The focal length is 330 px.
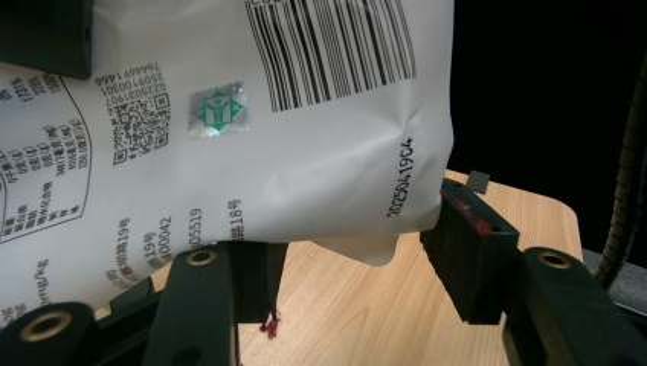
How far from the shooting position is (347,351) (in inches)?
7.60

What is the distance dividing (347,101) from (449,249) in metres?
0.044

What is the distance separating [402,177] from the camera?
0.066m

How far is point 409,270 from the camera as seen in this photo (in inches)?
9.77

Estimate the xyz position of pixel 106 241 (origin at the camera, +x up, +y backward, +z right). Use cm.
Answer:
(-1.1, -6.4, -4.3)

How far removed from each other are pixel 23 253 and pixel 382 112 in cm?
7.4

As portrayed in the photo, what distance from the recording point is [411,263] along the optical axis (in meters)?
0.255

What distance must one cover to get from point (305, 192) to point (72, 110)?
50 mm

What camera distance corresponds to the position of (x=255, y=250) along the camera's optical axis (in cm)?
6.7

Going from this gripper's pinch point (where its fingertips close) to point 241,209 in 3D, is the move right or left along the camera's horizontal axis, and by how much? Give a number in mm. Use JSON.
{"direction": "left", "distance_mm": 25}

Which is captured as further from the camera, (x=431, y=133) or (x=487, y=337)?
(x=487, y=337)

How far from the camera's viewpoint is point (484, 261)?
0.222 ft

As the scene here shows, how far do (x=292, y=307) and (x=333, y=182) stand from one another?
6.98 inches

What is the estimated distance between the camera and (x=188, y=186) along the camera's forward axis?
0.210 feet

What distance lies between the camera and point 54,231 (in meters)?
0.064

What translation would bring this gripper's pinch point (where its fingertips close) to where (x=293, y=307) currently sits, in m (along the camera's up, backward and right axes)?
(-0.074, -0.104, -0.029)

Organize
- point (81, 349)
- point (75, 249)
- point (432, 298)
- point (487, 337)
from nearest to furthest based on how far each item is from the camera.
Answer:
point (81, 349) → point (75, 249) → point (487, 337) → point (432, 298)

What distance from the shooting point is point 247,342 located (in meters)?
0.195

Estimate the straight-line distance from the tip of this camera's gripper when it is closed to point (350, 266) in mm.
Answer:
147

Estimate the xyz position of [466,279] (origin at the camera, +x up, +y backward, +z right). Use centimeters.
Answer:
(-2.1, -7.3, 3.1)

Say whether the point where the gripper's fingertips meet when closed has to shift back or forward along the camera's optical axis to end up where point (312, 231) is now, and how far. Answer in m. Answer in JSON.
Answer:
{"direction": "back", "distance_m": 0.049}

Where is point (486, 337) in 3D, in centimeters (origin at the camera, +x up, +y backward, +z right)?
(-9.6, -20.3, 10.0)

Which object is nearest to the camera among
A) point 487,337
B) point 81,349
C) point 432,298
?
point 81,349

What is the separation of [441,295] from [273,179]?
207mm

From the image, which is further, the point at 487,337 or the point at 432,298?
the point at 432,298
